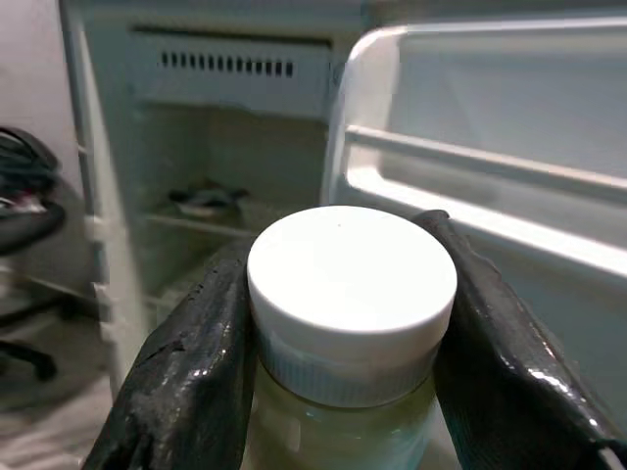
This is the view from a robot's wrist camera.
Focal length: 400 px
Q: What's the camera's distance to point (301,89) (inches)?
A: About 21.5 inches.
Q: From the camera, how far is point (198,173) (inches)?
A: About 32.4 inches from the camera.
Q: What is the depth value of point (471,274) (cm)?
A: Its depth is about 7.2 centimetres.
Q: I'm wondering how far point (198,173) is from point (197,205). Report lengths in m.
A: Approximately 0.167 metres.
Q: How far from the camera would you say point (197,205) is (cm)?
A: It's about 68.0 centimetres away.
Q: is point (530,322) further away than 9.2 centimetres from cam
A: Nope
